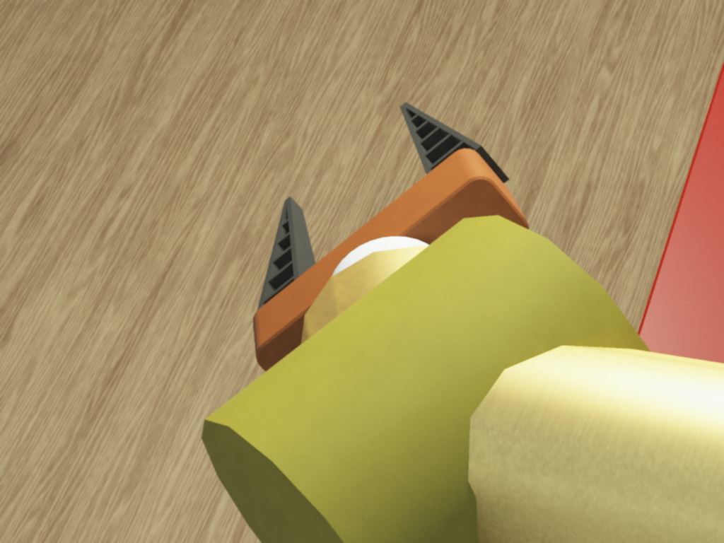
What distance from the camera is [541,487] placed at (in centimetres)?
38.8

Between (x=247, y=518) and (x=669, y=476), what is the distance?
165 mm

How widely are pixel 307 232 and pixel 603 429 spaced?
1.054 feet

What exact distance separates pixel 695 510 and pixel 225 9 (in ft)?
6.90

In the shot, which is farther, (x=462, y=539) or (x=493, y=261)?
(x=493, y=261)

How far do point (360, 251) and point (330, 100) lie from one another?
69.12 inches

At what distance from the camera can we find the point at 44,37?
2349mm

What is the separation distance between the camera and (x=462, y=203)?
54.4 cm

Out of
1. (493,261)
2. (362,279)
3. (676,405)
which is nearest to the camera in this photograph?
(676,405)

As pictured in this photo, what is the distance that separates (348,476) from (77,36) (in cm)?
206.5

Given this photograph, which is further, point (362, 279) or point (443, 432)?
point (362, 279)

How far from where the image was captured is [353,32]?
235.0cm

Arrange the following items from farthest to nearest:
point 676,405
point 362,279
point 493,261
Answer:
point 362,279 > point 493,261 > point 676,405

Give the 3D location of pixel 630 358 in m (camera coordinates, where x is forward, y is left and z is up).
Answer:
(0.405, -0.079, -0.025)

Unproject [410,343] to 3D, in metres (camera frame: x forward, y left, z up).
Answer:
(0.417, -0.015, -0.022)

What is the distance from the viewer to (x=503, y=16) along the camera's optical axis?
7.761 feet

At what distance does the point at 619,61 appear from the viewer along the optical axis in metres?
2.31

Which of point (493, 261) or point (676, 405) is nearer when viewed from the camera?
point (676, 405)

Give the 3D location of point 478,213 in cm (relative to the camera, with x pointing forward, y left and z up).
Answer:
(54.6, -4.6, 2.3)

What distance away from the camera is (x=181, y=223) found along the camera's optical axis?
2.15m

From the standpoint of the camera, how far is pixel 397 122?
224.8 cm

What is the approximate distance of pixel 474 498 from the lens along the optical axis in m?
0.40

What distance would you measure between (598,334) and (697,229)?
2.330 ft
